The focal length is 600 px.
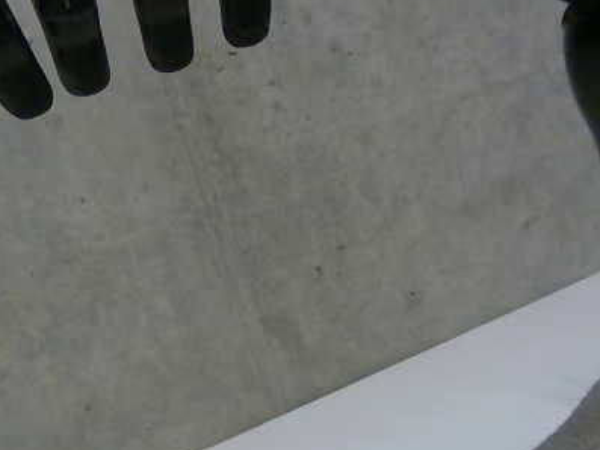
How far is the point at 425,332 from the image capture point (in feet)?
2.57

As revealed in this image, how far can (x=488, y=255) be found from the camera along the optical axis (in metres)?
0.82

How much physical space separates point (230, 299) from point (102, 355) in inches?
6.21

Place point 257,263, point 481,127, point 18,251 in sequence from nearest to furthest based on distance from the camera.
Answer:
point 18,251 < point 257,263 < point 481,127

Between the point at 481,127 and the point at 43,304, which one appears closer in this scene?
the point at 43,304

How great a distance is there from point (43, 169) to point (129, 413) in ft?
0.93

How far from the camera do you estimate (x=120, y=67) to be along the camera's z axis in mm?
645

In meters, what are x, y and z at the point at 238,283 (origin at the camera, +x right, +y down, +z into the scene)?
(-0.073, 0.069, 0.692)

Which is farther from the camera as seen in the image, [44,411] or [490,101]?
[490,101]

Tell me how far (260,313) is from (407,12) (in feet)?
1.37

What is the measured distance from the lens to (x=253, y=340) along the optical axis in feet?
2.29

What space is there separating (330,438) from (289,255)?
0.22m

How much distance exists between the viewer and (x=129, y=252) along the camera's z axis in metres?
0.65

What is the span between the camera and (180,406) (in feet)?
2.19

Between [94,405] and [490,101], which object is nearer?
[94,405]

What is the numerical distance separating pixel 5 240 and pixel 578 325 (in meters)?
0.68

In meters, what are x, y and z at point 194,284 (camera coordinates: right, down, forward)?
(-0.122, 0.069, 0.673)

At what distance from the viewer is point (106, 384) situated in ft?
2.09

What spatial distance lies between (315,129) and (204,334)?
0.912 ft

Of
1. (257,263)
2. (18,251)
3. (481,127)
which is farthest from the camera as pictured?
(481,127)

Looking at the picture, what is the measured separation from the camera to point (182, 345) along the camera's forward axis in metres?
0.67

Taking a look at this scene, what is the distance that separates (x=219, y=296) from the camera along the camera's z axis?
684mm

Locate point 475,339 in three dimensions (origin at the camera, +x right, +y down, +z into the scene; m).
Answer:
(0.226, 0.149, 0.774)
